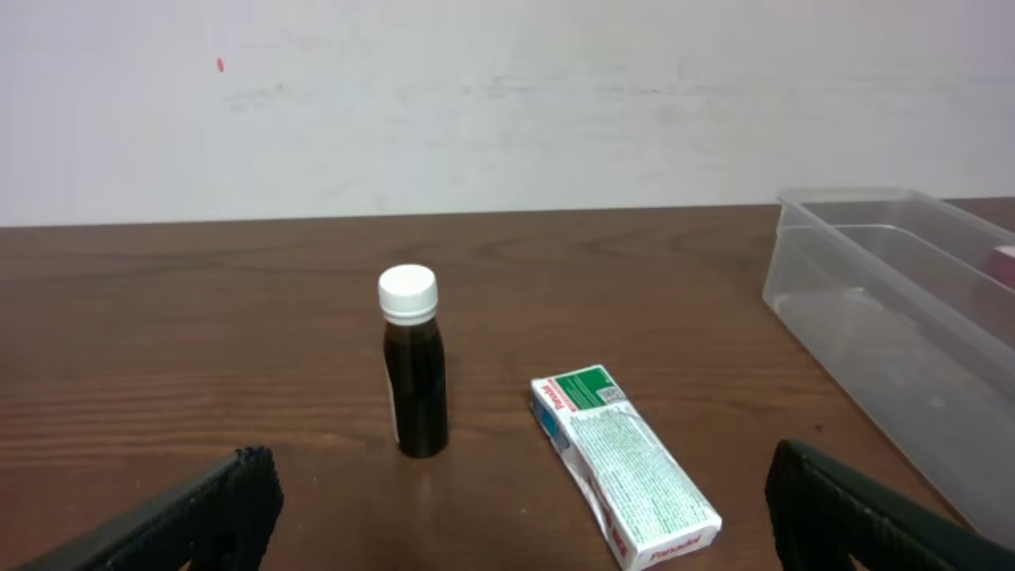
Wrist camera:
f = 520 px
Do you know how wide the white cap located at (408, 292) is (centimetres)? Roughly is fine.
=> 3
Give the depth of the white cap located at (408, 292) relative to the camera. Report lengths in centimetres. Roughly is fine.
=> 26
